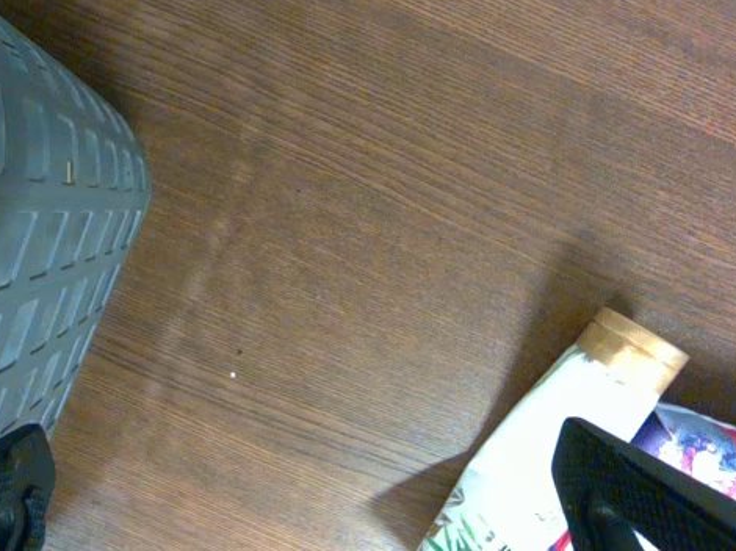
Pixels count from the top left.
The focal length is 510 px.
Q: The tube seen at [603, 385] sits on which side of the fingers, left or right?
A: Right
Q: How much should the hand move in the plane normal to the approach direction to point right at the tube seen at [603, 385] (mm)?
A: Right by 158 millimetres, down by 101 millimetres
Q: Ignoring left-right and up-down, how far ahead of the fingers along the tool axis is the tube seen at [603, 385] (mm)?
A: Approx. 143 millimetres
